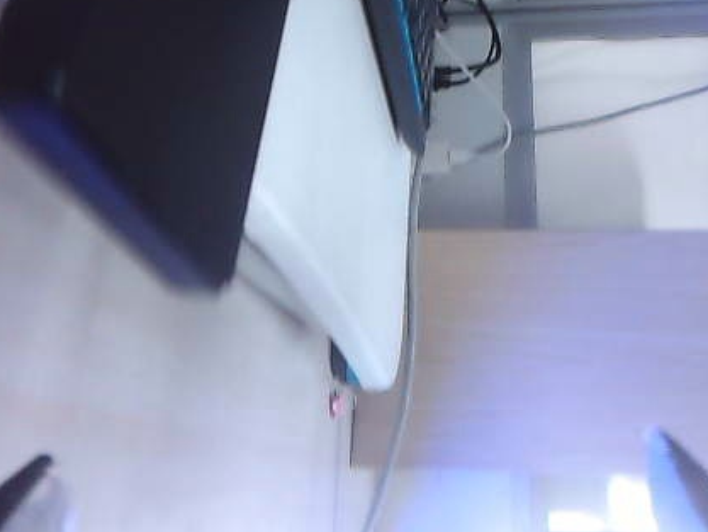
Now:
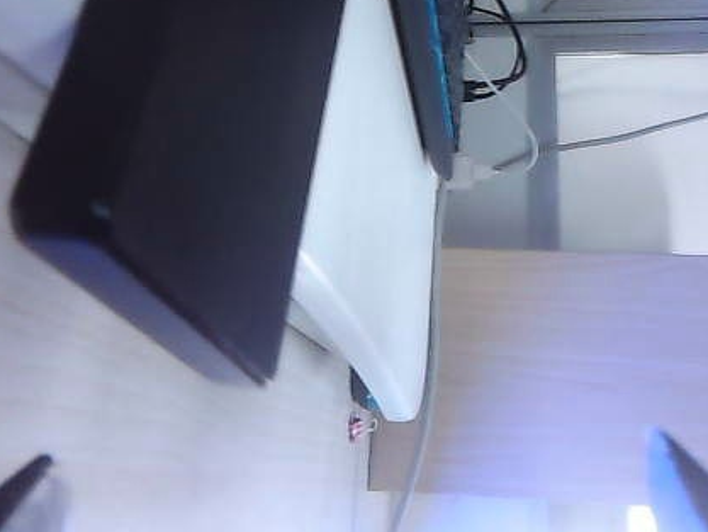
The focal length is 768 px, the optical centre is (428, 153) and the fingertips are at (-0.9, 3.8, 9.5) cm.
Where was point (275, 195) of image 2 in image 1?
[227, 116]
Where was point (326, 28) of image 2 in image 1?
out of view
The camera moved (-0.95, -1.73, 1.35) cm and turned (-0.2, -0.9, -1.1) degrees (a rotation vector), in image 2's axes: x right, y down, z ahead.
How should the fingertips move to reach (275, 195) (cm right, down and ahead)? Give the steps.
Same point in image 1: (227, 116)
Lens distortion: small
With the camera's turn undone = (227, 116) rotated by (0.2, 0.9, 1.1) degrees = (241, 110)
Shift in y = 110 − 195 = -85 px
Pixels from centre = 110 − 153 = -43 px
Depth = (focal length × move down − pixels from centre × move ahead) / shift = (768 × (-1.73) − (-43) × 1.35) / (-85) = (-1328.64 − (-58.05)) / (-85) = -1270.59 / (-85) = 14.9 cm
Right of the camera = (x − centre x) × depth / focal length = (275 − 428) × 14.9 / 768 = -3.0 cm
Down from the camera = (y − centre y) × depth / focal length = (195 − 153) × 14.9 / 768 = 0.8 cm
From the fingertips = (right, down, depth) − fingertips = (-3.0, 0.8, 14.9) − (-0.9, 3.8, 9.5) = (-2.1, -3.0, 5.4) cm
Would the fingertips close on that exact spot? no
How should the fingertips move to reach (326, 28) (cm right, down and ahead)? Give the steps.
Same point in image 1: out of view, so can't triangulate
Estimated depth ≈ 18.9 cm
Right of the camera = (x − centre x) × depth / focal length = (326 − 428) × 18.9 / 768 = -2.5 cm
Down from the camera = (y − centre y) × depth / focal length = (28 − 153) × 18.9 / 768 = -3.1 cm
From the fingertips = (right, down, depth) − fingertips = (-2.5, -3.1, 18.9) − (-0.9, 3.8, 9.5) = (-1.6, -6.9, 9.4) cm
Would the fingertips close on that exact spot? no
